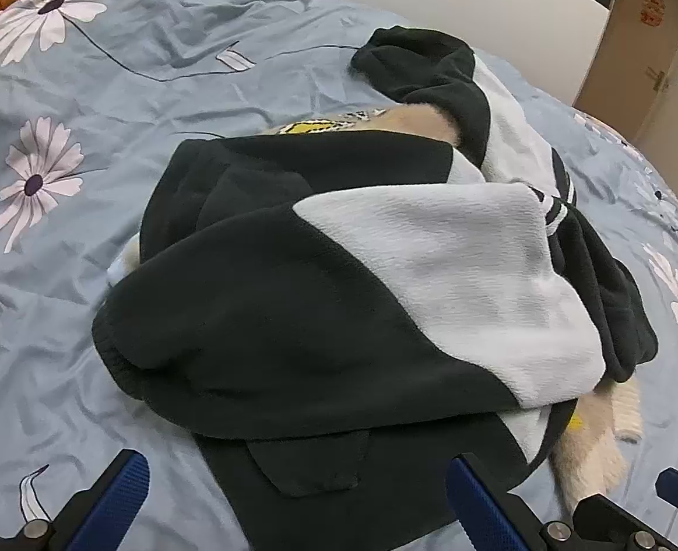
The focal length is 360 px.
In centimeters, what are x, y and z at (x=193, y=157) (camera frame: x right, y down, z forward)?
(-9.5, -8.4, 22.2)

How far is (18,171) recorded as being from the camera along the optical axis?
277 mm

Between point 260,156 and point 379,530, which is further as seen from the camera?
point 260,156

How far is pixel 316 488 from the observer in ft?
0.585

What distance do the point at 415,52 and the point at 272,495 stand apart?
0.500m

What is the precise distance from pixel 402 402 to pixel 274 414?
0.071 m

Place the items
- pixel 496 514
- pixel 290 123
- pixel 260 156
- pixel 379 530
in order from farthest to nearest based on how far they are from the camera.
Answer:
pixel 290 123 → pixel 260 156 → pixel 379 530 → pixel 496 514

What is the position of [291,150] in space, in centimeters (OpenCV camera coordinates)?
(-3.0, -8.8, 23.9)

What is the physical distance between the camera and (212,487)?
188 millimetres

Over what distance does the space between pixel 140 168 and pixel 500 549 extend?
40.3 centimetres

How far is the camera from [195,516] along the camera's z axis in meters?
0.176

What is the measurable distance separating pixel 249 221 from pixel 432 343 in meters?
0.121

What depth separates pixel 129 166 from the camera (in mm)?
325

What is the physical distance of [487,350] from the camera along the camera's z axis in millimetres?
199

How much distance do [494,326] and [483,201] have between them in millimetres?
76

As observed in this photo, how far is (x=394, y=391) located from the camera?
186mm

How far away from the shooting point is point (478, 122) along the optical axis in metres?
0.329

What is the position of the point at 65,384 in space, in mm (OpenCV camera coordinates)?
(-210, 75, 207)

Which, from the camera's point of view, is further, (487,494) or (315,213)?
(315,213)

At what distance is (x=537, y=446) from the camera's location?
19.2cm

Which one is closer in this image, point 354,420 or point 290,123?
point 354,420

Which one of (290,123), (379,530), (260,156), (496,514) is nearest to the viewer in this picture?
(496,514)

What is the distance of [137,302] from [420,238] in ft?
0.507
